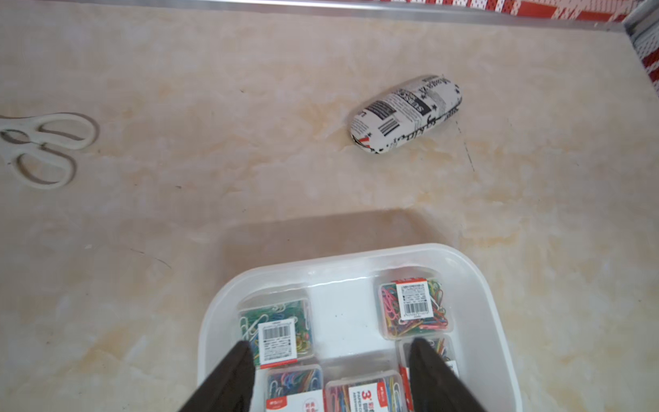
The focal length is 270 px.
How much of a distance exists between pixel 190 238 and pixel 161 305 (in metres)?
0.065

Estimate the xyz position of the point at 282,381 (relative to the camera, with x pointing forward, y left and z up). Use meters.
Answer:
(0.240, 0.041, -0.144)

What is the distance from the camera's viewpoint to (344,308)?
0.282m

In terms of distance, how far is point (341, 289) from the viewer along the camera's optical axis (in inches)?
11.31

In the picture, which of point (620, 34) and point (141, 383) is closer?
point (141, 383)

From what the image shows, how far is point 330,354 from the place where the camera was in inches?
10.58

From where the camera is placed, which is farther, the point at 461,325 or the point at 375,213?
the point at 375,213

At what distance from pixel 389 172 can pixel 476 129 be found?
0.472ft

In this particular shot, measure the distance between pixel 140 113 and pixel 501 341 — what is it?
0.437 metres

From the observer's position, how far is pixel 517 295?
0.307 m

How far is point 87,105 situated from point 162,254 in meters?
0.201

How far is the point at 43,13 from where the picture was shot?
0.349 metres

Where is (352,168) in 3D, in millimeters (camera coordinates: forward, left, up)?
(333, -28, 43)

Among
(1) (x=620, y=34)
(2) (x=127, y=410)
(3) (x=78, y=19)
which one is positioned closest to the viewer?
(2) (x=127, y=410)

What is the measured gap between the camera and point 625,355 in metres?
0.300

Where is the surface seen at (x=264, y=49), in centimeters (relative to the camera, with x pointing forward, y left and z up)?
(37.1, 9.0, 20.4)

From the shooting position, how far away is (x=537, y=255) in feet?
1.065

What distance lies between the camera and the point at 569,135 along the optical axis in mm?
384

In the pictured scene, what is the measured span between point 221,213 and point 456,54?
0.397m

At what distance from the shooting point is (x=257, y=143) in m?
0.329

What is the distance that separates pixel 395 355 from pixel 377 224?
0.415ft

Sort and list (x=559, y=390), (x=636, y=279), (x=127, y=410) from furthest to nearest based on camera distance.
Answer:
(x=636, y=279) → (x=559, y=390) → (x=127, y=410)
